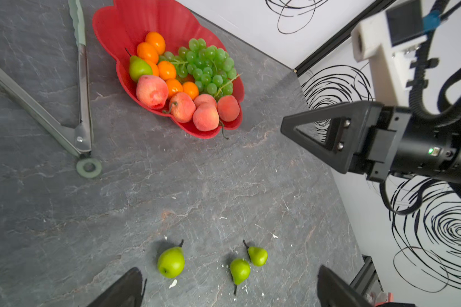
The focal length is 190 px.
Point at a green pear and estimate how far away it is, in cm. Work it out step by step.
Position in the image: (171, 261)
Opposite edges: (167, 249), (181, 271)
Size in pixels = √((181 − 167)² + (271 − 249)²) = 26 px
Actual size ≈ 3.0 cm
Distance = focal length × actual size ÷ size in pixels = 190 × 3.0 ÷ 26 = 21.9 cm
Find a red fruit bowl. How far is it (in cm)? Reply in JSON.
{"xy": [123, 22], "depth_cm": 27.7}
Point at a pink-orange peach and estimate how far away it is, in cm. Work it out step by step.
Position in the image: (205, 115)
Opposite edges: (193, 122), (217, 113)
Size in pixels = √((217 − 193)² + (122 − 113)²) = 26 px
Actual size ≈ 4.0 cm
Distance = focal length × actual size ÷ size in pixels = 190 × 4.0 ÷ 26 = 29.2 cm
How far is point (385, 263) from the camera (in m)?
0.629
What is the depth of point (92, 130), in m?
0.223
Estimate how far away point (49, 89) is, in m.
0.224
